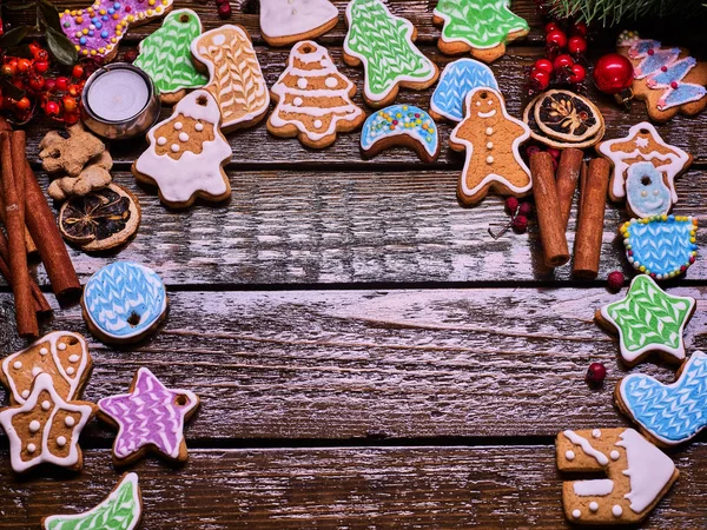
Query: What's the depth to the cinnamon stick seen at column 592, row 220?
Result: 77.6 centimeters.
Query: Where along the depth axis is the green star cookie seen at column 648, row 322, counting from the camera?
Result: 75.1 centimeters.
Query: Distance of the spot at pixel column 30, row 243 from the lens?
Result: 76.2 centimeters.
Query: How far is the white candle from where the picture was taken?
Result: 79.8 centimeters.
Query: What is the distance between the camera and the spot at pixel column 528, row 73?
Result: 83.8 centimeters.
Query: From this vantage point, how far off is the spot at pixel column 103, row 352?
Result: 74.7 centimeters.
